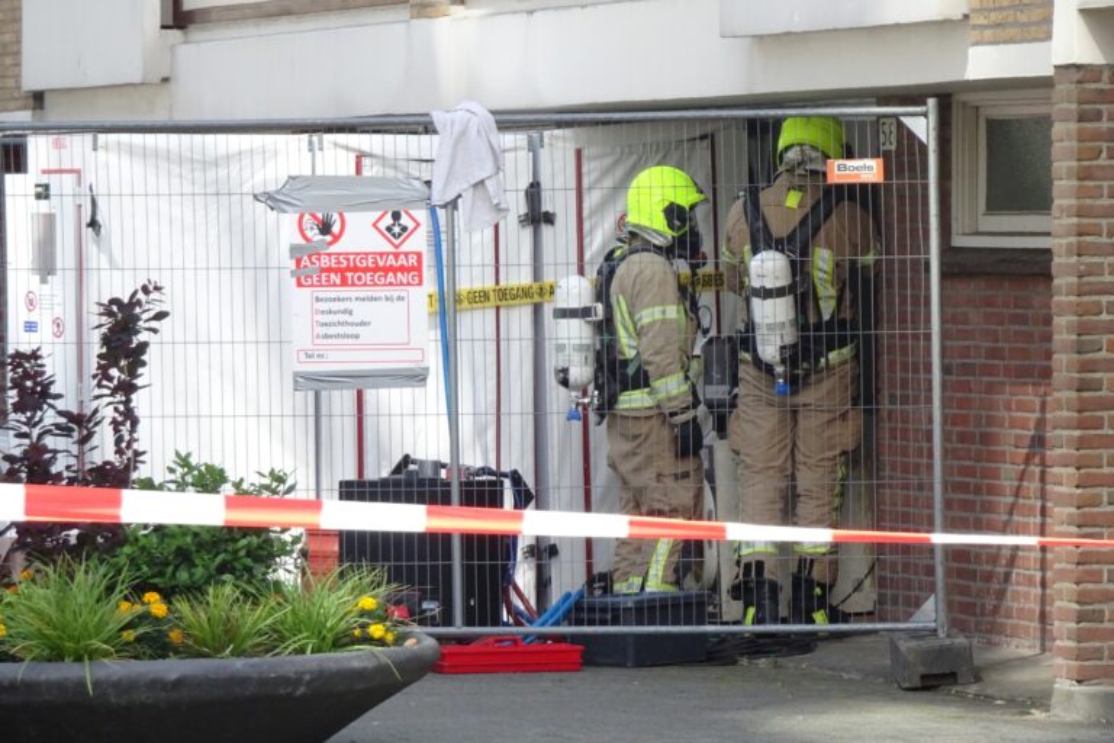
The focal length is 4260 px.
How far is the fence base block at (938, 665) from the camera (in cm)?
1857.8
